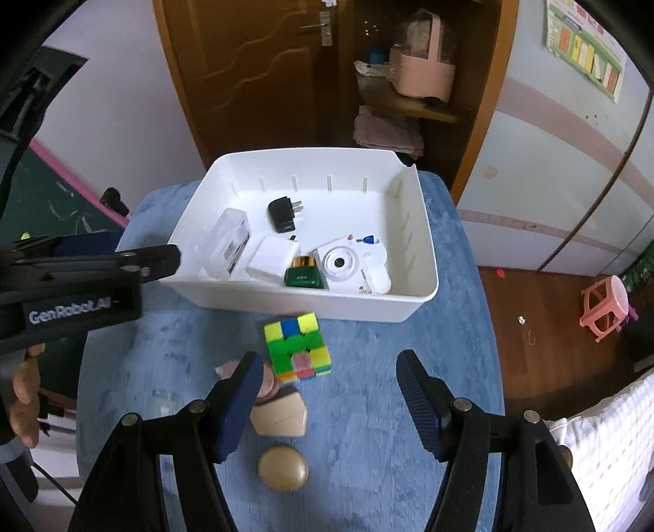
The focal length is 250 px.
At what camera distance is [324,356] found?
22.8 cm

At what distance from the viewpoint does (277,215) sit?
356 millimetres

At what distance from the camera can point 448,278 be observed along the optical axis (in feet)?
1.050

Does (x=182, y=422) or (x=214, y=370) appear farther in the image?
(x=214, y=370)

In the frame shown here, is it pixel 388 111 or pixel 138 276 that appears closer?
pixel 138 276

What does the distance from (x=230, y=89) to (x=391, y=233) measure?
1197 millimetres

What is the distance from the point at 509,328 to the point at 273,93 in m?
1.576

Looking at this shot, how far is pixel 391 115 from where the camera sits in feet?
2.877

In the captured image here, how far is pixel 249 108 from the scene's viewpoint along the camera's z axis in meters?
0.994

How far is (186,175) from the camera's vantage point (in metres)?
1.130

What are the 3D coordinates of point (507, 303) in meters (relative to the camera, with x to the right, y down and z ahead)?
(0.852, 0.068, 1.003)

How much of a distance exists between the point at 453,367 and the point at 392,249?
7.02 inches

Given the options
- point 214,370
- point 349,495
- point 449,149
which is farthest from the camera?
point 449,149

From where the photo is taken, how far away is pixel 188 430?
0.060 metres

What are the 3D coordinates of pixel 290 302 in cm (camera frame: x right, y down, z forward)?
(-4.2, 1.4, 25.5)

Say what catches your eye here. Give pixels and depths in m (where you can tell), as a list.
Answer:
- pink stool (607, 312)
- white bin (409, 305): 0.237 m
- puzzle cube (297, 347): 0.232 m
- green battery pack (305, 273): 0.288 m
- beige block (280, 417): 0.227 m
- round wooden knob (283, 467): 0.207 m

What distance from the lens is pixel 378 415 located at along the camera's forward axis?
0.805 feet

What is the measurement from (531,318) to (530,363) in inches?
9.20
